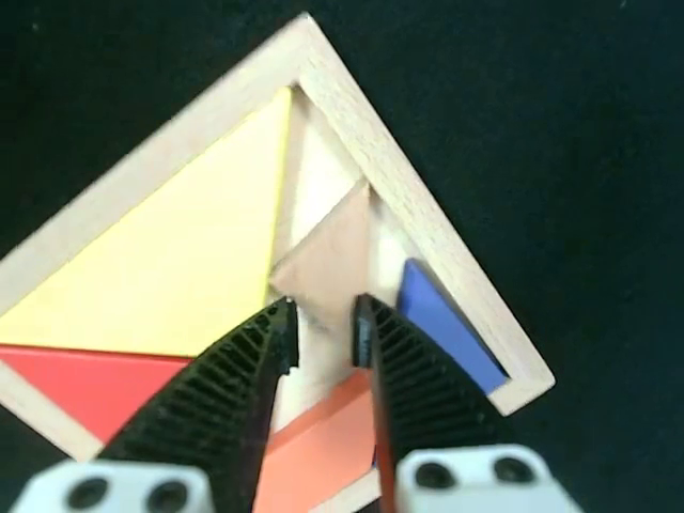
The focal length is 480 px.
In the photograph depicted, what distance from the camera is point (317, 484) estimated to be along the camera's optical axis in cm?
15.8

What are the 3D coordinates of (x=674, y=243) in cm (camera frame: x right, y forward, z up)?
(9.9, 14.1, 0.2)

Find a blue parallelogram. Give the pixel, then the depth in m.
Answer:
(449, 326), 0.142 m

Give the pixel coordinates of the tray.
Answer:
(428, 214)

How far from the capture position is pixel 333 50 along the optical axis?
0.11 m

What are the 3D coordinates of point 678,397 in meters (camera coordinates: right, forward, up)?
(0.114, 0.162, -0.049)

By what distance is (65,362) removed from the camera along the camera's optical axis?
13.0cm

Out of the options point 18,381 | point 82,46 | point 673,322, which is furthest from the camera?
point 673,322

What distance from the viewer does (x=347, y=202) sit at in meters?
0.12

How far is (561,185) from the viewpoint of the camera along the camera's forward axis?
0.434ft

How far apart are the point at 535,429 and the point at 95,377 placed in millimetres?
136

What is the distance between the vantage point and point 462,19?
11.5cm

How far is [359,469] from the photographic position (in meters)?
0.16

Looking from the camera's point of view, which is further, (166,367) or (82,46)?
(166,367)

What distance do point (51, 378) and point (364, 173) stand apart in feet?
0.33

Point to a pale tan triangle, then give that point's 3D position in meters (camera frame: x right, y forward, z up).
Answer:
(327, 257), at (-0.002, 0.130, -0.002)

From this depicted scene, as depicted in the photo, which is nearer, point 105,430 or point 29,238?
point 29,238

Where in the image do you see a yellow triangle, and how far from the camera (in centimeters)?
(182, 257), 12.6 centimeters

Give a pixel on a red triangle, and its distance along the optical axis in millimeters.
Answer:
(75,379), 132 millimeters

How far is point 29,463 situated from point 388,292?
0.12 meters

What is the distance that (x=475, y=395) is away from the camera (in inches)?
3.77

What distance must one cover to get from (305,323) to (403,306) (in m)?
0.03
